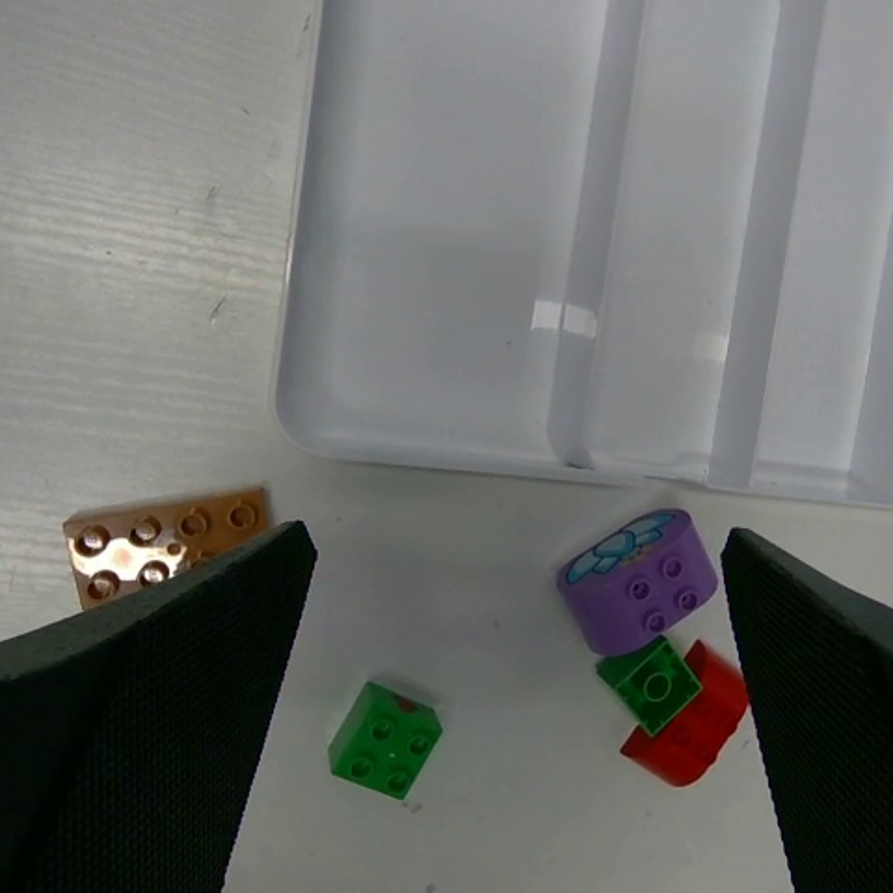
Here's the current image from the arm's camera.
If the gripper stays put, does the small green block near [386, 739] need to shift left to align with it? No.
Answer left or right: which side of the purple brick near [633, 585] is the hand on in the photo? Left.
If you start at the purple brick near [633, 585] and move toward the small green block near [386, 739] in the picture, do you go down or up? Down.
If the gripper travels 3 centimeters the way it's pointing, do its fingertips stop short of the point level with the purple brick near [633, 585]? Yes.
